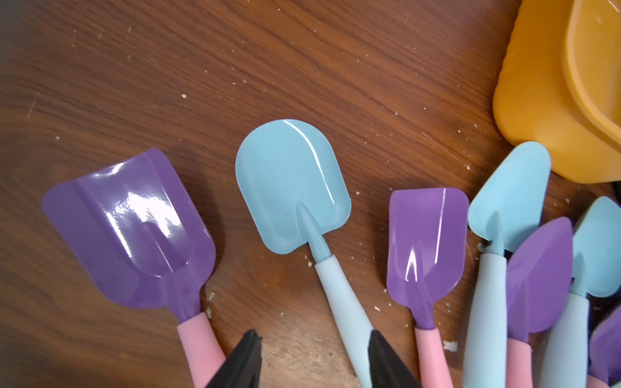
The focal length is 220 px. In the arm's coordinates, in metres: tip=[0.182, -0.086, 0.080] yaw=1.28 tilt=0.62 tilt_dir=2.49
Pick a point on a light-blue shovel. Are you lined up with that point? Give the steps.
Light-blue shovel: pixel (292, 188)
Spot straight below the gripper: (287, 284)
Offset right in the image ≈ 0.003 m
Offset up in the image ≈ 0.067 m
Image right, in the arm's axes = (cos(yaw), sin(yaw)) = (cos(1.28), sin(1.28)) = (0.287, 0.958)
Image up, in the arm's axes = (-sin(yaw), cos(yaw)) = (-0.958, 0.287)
Move = offset right × image right + offset up × image up = 0.003 × (0.287, 0.958) + 0.067 × (-0.958, 0.287) = (-0.063, 0.022) m
Target = tip + move = (0.182, -0.086) + (-0.063, 0.022) = (0.119, -0.064) m
Length of the move = √((-0.063)² + 0.022²) = 0.067 m
Lined up (within 0.02 m)? 0.067 ≥ 0.02, so no
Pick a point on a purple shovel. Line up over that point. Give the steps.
Purple shovel: pixel (130, 228)
Spot straight below the gripper: (287, 284)
Offset right in the image ≈ -0.099 m
Offset up in the image ≈ 0.039 m
Image right, in the arm's axes = (cos(yaw), sin(yaw)) = (cos(1.28), sin(1.28)) = (0.287, 0.958)
Image up, in the arm's axes = (-sin(yaw), cos(yaw)) = (-0.958, 0.287)
Move = offset right × image right + offset up × image up = -0.099 × (0.287, 0.958) + 0.039 × (-0.958, 0.287) = (-0.066, -0.084) m
Target = tip + move = (0.182, -0.086) + (-0.066, -0.084) = (0.116, -0.170) m
Length of the move = √((-0.066)² + (-0.084)²) = 0.107 m
Lined up to begin with (within 0.02 m)? 0.107 ≥ 0.02, so no
